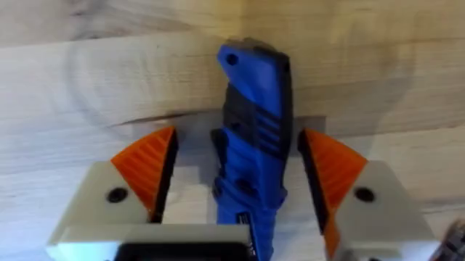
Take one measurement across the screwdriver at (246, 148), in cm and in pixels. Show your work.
Real span ~ 5.7 cm
Endpoints: (214, 146), (288, 152)
Apparent span = sqrt((288 - 214)**2 + (152 - 146)**2) = 74 px
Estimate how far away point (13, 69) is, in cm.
17.7
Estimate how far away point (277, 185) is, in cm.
20.0
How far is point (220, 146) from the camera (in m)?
0.20
